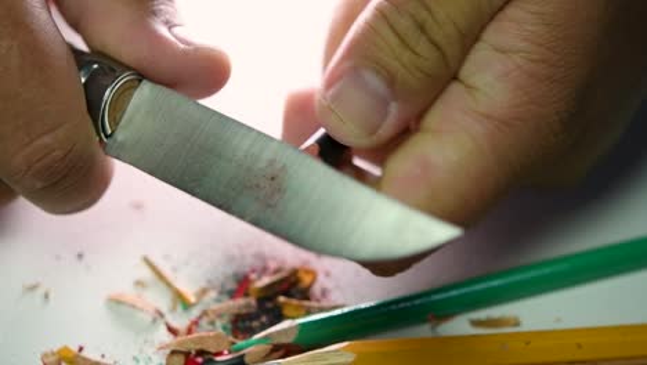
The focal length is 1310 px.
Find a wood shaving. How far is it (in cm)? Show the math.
Position in the image: (199, 343)
Opposite edges: (158, 347), (230, 340)
Size in the image = √((230 - 158)² + (347 - 340)²) = 72 px
Actual size ≈ 1.8 cm
Depth = focal length × actual size / size in the image = 1310 × 1.8 / 72 = 32.8 cm
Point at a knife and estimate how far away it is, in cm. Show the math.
Position in the image: (248, 170)
Opposite edges: (85, 90), (427, 250)
Size in the image = √((427 - 85)² + (250 - 90)²) = 378 px
Actual size ≈ 8.3 cm
Depth = focal length × actual size / size in the image = 1310 × 8.3 / 378 = 28.8 cm
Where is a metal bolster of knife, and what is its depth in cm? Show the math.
Position in the image: (105, 89)
Opposite edges: (97, 54), (114, 130)
Size in the image = √((114 - 97)² + (130 - 54)²) = 78 px
Actual size ≈ 1.8 cm
Depth = focal length × actual size / size in the image = 1310 × 1.8 / 78 = 30.2 cm
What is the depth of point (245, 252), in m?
0.36
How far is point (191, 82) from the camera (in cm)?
33.6
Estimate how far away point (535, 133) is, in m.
0.33
